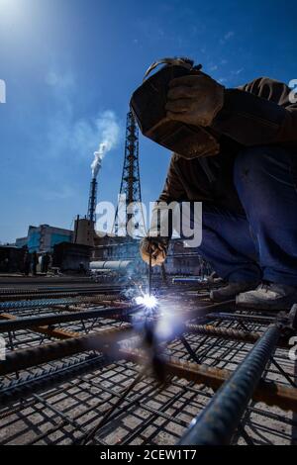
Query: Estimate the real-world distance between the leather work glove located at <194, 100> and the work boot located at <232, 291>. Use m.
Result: 0.889 meters
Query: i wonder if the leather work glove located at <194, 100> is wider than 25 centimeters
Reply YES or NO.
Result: NO
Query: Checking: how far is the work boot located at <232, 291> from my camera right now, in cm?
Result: 136.0 centimeters
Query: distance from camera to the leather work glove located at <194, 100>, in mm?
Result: 815 millimeters
